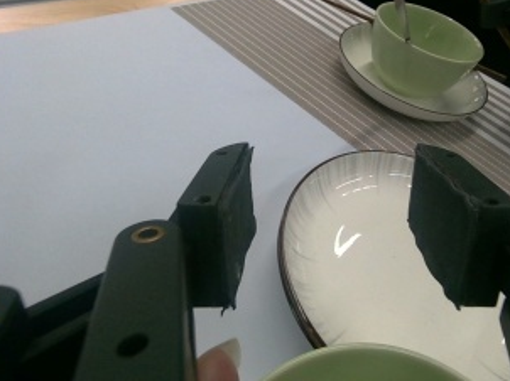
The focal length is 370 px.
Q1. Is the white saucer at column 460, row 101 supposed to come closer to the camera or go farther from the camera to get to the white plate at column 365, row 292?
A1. closer

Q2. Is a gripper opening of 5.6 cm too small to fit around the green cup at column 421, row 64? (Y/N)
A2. Y

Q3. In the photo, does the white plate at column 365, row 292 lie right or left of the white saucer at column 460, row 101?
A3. left

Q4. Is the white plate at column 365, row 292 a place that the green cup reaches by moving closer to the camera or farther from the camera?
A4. closer

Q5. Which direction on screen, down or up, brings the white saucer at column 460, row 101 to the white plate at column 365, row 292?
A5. down

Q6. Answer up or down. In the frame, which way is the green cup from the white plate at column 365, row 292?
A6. up

